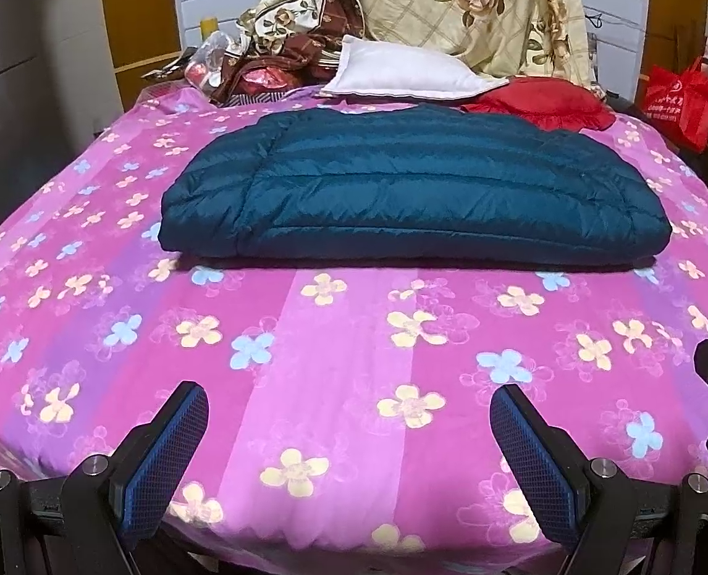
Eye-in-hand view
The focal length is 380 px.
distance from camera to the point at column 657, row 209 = 31.2 cm.
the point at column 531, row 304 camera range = 31.4 cm.
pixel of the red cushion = column 540, row 103
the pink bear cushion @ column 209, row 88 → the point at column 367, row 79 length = Not visible.
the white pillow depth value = 76.8 cm.
